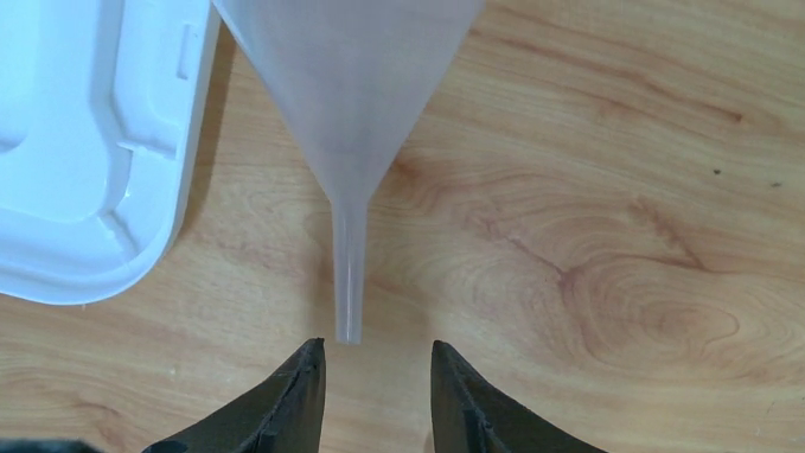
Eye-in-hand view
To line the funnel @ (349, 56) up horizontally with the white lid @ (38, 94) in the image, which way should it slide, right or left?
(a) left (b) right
a
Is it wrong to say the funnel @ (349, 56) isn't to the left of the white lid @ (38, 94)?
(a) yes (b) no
b
